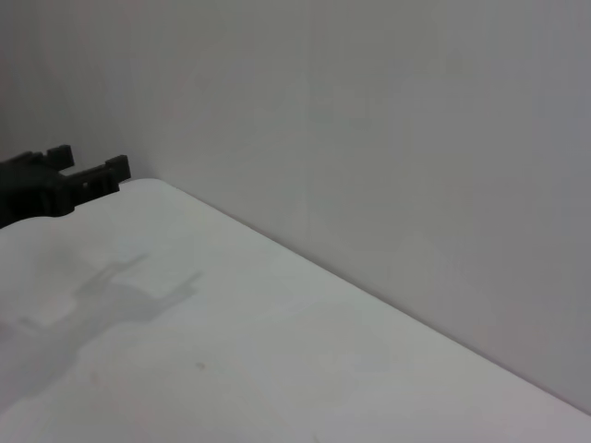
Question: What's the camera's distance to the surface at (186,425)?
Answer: The surface at (186,425) sits about 38.8 cm away.

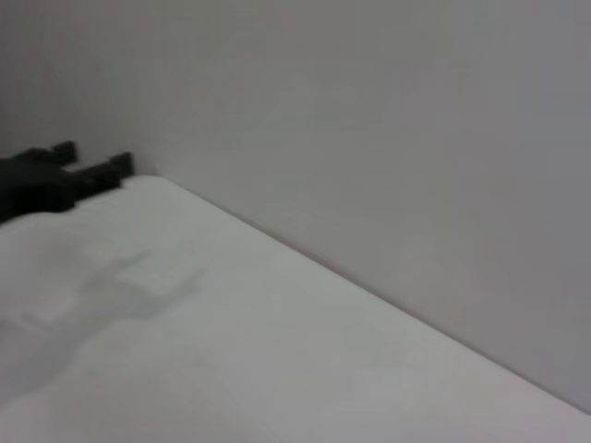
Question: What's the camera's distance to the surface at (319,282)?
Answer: The surface at (319,282) sits about 54.0 cm away.

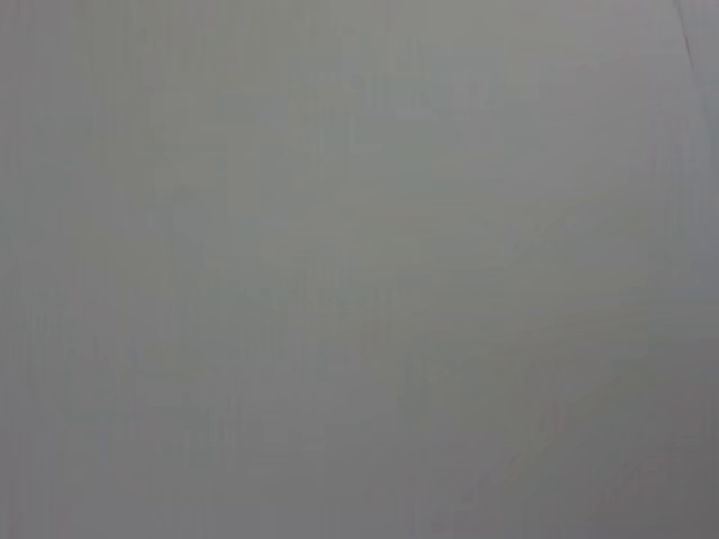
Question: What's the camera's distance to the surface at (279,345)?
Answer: The surface at (279,345) sits about 43.3 cm away.

